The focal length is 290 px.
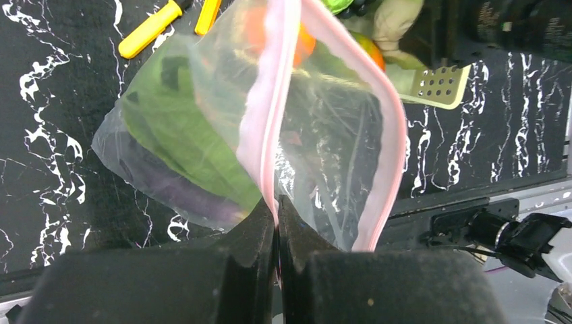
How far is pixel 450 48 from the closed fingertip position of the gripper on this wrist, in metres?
0.242

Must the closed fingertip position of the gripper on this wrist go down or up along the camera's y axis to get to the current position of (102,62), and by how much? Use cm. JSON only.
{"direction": "up", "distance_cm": 13.2}

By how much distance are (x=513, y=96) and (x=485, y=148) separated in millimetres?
104

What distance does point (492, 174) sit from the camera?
0.527 metres

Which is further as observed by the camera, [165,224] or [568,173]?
[568,173]

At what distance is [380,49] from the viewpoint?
367 millimetres

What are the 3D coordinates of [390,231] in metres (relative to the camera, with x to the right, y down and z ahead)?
(0.184, 0.111, 0.485)

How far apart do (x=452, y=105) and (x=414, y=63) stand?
73 mm

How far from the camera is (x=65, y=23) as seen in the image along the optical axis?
30.6 cm

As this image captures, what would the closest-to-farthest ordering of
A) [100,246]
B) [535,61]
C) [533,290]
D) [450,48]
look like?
[450,48]
[100,246]
[535,61]
[533,290]

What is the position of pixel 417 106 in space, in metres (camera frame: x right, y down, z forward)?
(0.215, -0.092, 0.454)

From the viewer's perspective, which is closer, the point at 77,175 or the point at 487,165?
the point at 77,175

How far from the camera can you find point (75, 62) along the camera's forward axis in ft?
1.033

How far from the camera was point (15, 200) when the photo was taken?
32.2 centimetres

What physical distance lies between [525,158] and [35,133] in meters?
0.767

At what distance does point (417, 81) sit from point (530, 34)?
204 mm

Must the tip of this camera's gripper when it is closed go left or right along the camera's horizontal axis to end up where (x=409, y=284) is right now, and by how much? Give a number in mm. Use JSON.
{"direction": "right", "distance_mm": 16}

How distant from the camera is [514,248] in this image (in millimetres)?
428

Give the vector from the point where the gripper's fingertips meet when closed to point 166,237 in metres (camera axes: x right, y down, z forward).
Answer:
(-0.146, 0.077, 0.228)

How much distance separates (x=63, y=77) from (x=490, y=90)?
24.40 inches

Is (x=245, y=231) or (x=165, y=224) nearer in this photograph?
(x=245, y=231)

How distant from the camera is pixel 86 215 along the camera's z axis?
345mm

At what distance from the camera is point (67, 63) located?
31.3 centimetres

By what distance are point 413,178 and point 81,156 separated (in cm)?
46.9

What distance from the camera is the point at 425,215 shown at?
0.499 meters

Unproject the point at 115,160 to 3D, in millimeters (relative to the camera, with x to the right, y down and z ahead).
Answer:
(-195, -5, 342)

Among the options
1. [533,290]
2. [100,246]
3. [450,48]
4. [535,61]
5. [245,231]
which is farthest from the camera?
[533,290]
